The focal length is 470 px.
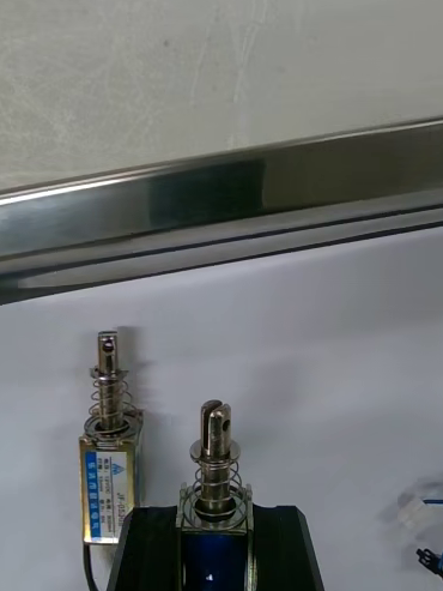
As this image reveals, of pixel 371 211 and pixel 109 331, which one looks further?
pixel 109 331

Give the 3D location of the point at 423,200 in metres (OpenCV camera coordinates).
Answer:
(0.038, -0.018, 0.089)

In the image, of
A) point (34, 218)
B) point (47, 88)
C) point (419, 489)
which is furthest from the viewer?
point (419, 489)

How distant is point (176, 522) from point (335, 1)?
0.384 feet

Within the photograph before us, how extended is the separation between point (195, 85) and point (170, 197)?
0.039 m

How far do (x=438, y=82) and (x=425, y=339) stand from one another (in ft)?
0.205

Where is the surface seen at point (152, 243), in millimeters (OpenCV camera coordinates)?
(-13, -10, 88)

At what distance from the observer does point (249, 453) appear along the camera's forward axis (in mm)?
126

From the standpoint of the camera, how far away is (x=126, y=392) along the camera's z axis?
0.117 metres

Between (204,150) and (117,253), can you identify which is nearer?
(117,253)

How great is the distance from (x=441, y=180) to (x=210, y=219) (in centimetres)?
4.2

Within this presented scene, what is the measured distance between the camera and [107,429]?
112 millimetres

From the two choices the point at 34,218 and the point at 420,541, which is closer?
the point at 34,218

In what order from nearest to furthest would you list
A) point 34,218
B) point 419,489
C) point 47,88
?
point 34,218 < point 47,88 < point 419,489

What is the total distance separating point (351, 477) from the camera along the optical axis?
130 millimetres

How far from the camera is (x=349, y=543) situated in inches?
5.31

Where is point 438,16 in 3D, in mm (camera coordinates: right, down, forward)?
(50, -64, 107)

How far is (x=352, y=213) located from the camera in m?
0.090

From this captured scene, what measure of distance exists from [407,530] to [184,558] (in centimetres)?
7.8

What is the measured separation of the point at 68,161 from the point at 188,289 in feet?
0.135

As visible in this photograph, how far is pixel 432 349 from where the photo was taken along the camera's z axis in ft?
0.401

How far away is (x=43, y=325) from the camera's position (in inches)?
4.52

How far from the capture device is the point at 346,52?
0.108 m
